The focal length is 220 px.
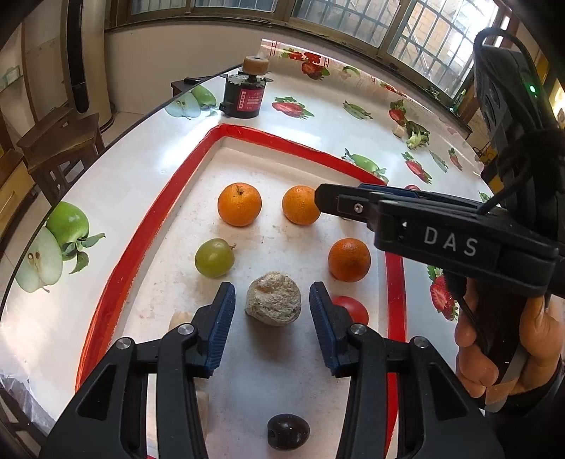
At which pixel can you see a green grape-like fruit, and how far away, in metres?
(214, 258), 0.140 metres

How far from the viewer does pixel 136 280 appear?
0.129 meters

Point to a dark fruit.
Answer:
(287, 435)

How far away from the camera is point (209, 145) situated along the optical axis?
0.205 m

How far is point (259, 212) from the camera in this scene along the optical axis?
0.576 ft

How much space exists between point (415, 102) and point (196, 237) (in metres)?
0.642

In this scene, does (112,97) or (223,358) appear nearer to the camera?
(223,358)

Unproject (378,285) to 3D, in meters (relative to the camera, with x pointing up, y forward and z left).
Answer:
(-0.051, 0.183, -0.101)

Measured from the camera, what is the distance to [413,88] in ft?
2.878

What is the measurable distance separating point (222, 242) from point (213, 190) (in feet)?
0.231

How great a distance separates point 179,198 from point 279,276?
0.112m

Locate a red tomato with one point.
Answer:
[352, 309]

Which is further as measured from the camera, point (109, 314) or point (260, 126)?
point (260, 126)

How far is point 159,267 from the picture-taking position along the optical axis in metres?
0.146

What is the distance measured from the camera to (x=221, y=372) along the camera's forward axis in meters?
0.118

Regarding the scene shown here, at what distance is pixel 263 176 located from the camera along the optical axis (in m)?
0.220

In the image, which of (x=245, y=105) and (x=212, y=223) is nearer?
(x=212, y=223)

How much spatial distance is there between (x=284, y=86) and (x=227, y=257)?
42.9cm

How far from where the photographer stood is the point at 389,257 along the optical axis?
0.185 meters

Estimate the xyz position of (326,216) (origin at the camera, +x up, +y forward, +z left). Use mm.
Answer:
(15, 210, -54)
